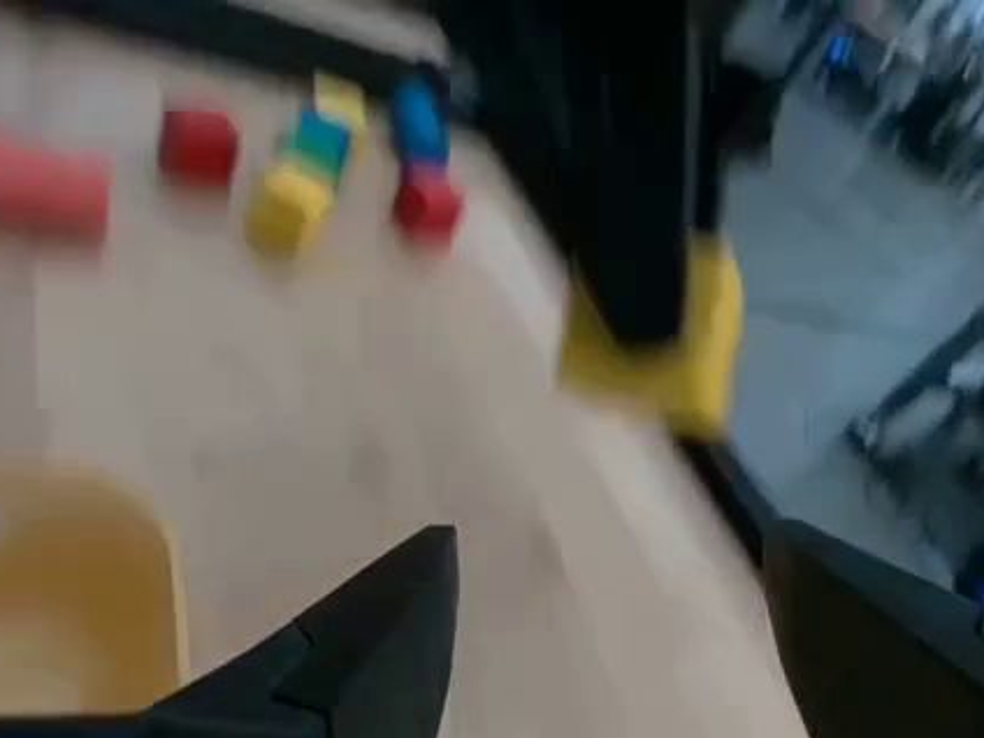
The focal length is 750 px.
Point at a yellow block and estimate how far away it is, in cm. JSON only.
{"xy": [295, 196], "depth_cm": 36.1}
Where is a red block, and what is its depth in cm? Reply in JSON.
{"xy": [203, 140], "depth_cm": 36.2}
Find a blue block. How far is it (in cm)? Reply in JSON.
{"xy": [418, 126], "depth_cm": 48.9}
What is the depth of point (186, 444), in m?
0.27
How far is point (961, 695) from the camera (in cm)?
6.0
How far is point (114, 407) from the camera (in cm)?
26.8
